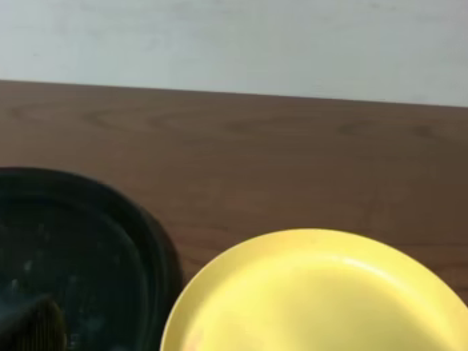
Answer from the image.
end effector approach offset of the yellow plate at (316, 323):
5 in
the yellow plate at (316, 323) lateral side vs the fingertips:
right
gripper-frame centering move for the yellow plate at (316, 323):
right by 1 in / down by 5 in
